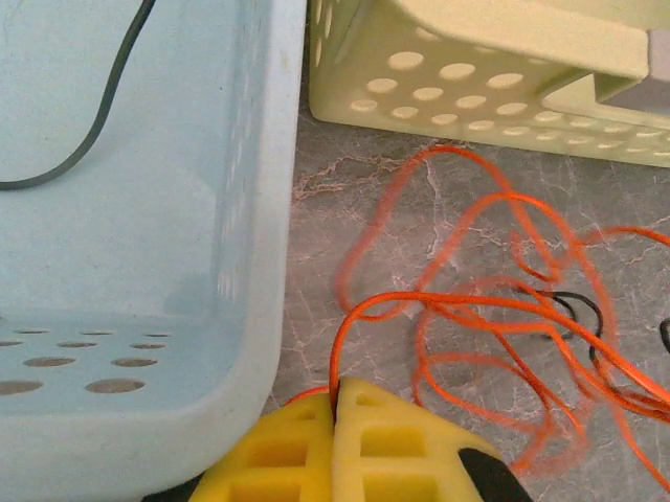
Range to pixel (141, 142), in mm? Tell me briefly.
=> In this image, the depth of pixel (141, 142) is roughly 132 mm.
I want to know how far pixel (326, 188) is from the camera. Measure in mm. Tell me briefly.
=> From the lens, pixel (326, 188) is about 150 mm away.
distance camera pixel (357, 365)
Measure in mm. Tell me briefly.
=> The z-distance from the camera to pixel (357, 365) is 148 mm.
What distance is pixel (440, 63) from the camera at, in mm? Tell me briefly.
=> Pixel (440, 63) is at a depth of 102 mm.
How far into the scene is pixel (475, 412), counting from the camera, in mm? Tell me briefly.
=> Along the camera's viewing axis, pixel (475, 412) is 159 mm out.
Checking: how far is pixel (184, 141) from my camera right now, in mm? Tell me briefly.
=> In this image, the depth of pixel (184, 141) is roughly 136 mm.
